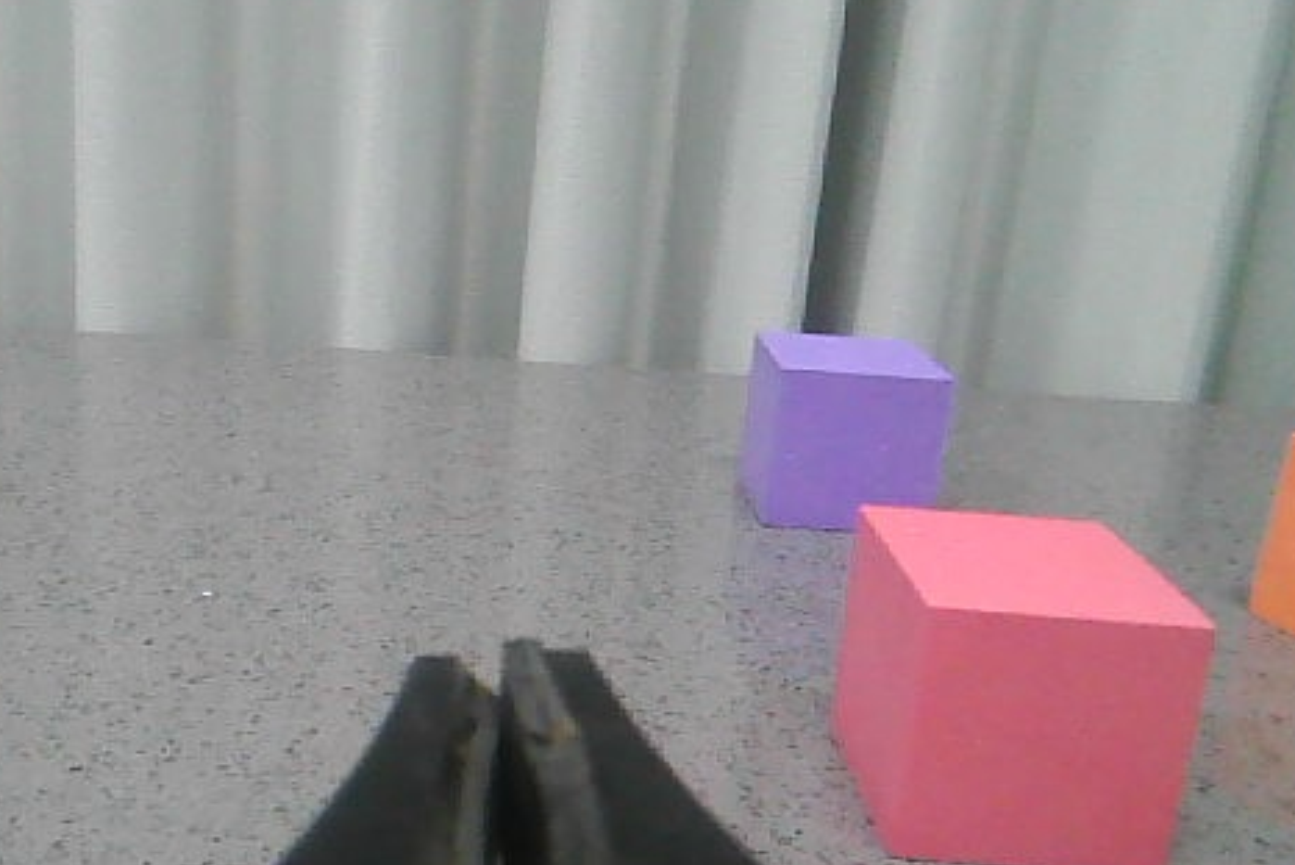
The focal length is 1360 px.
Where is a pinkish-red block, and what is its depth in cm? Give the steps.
Pixel: (1021, 660)
Opposite edges: (841, 673), (1197, 709)
Size in the image = √((1197 - 841)² + (709 - 673)²) = 358 px
Actual size ≈ 7.9 cm
Depth = focal length × actual size / size in the image = 1360 × 7.9 / 358 = 30.0 cm
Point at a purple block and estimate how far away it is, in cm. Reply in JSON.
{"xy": [846, 413], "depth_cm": 47.6}
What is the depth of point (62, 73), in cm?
69.2
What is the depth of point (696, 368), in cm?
73.8
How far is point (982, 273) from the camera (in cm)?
74.1
